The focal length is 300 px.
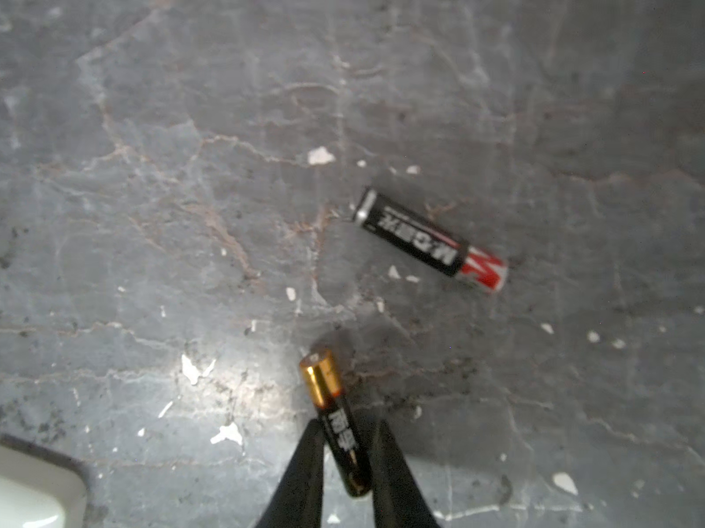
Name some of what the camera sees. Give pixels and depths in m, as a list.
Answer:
- gold-capped battery (332, 412): 0.088 m
- red-ended battery (431, 240): 0.076 m

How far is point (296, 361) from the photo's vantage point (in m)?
0.094

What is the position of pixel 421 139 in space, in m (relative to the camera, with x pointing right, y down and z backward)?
(0.019, -0.032, -0.081)

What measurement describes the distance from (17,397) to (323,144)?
0.441 ft

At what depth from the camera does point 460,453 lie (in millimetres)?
96

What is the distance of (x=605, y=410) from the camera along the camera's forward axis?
91 mm

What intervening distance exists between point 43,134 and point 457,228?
0.407 feet

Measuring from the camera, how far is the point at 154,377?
0.098 metres

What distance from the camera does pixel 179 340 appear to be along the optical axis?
0.311 feet

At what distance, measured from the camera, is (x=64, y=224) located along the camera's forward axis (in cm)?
9.1

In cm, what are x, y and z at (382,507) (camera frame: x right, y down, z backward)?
(0.7, 5.7, -7.3)

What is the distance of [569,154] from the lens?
80 mm

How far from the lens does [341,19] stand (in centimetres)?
7.7

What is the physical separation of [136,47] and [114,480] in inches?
5.31

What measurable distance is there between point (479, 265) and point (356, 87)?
0.180ft
